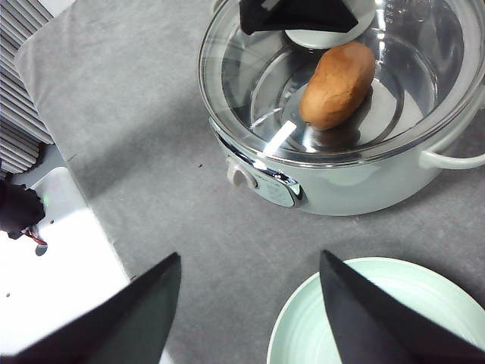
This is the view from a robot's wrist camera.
* **the orange-brown potato width estimate:** 5.5 cm
* **the orange-brown potato observed depth:** 31.6 cm
